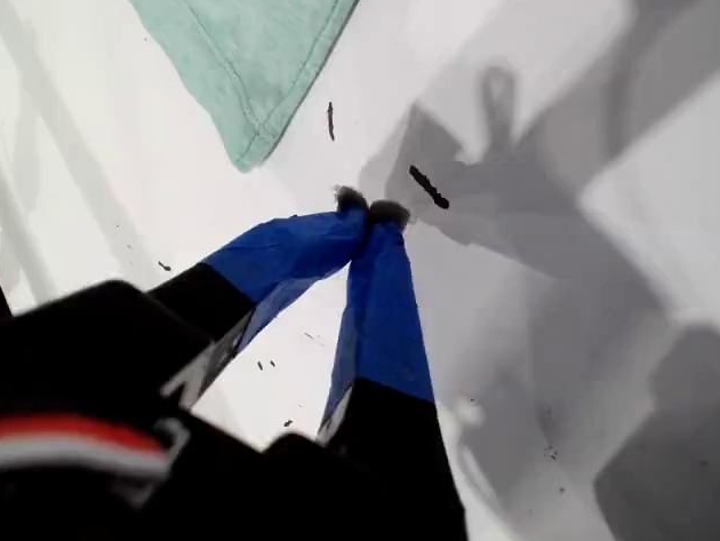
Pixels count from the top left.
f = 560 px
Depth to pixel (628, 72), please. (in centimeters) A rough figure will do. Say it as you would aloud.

eleven centimetres

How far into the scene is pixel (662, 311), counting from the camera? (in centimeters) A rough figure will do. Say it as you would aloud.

thirteen centimetres

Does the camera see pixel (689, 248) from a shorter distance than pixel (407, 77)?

yes

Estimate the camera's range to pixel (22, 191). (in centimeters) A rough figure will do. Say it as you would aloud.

thirty-eight centimetres

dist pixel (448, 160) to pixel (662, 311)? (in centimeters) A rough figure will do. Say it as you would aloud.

six centimetres

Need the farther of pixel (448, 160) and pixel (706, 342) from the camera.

pixel (448, 160)

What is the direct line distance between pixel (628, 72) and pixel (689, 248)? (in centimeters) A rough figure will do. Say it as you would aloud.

four centimetres

